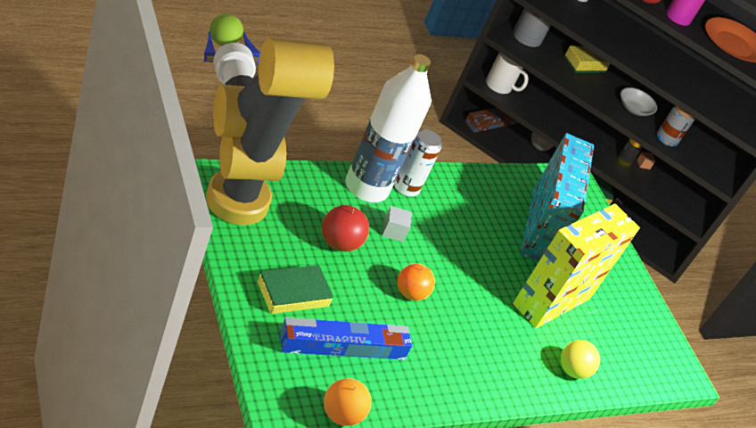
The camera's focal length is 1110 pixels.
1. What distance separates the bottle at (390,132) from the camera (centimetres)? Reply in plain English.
It's roughly 197 cm from the lens.
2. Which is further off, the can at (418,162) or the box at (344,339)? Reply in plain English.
The can is more distant.
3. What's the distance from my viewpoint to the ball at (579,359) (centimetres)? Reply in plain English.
The camera is 189 cm from the ball at (579,359).
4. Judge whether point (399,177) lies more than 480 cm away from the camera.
No
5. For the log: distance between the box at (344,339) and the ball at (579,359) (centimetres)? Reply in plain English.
roughly 42 cm
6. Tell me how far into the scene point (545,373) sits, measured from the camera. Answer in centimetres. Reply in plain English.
About 193 cm from the camera.
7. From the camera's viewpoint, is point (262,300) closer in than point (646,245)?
Yes
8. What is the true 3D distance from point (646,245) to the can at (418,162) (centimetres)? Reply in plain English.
My estimate is 137 cm.
